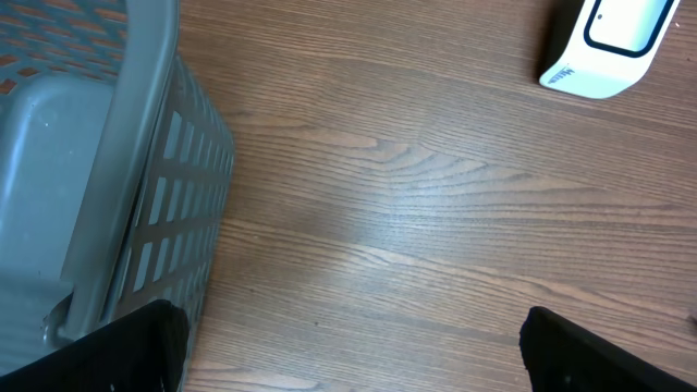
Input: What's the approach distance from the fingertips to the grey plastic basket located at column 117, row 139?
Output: Approximately 4.1 cm.
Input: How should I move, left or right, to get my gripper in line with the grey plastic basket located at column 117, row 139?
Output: Left.
